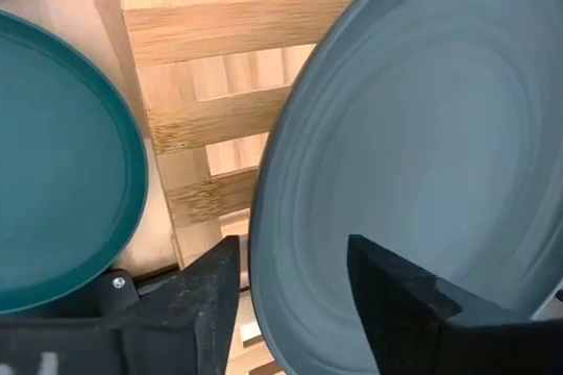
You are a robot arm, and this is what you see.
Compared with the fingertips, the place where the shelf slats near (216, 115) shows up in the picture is higher.
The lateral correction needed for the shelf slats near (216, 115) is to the left.
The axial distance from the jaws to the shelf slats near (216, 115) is 0.017 metres.
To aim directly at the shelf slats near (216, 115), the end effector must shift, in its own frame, up.
